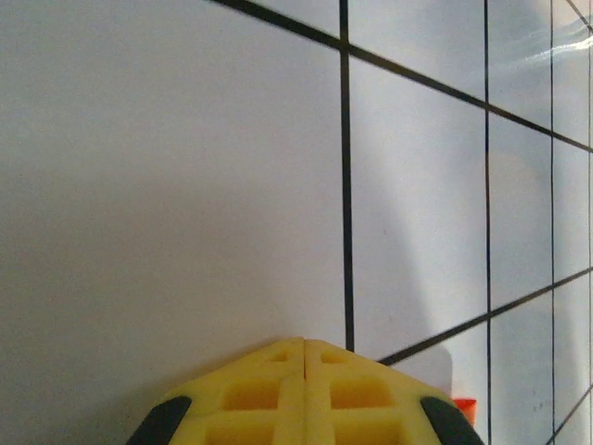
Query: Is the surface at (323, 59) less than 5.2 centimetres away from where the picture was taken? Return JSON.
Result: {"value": false}
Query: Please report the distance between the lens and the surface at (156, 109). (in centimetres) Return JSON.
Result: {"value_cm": 7.4}
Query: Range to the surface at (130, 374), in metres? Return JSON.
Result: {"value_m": 0.071}
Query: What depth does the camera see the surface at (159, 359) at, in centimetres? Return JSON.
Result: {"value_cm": 7.5}
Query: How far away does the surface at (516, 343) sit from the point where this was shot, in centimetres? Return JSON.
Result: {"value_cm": 19.9}
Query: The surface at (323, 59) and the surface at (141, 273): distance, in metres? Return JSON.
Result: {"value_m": 0.075}
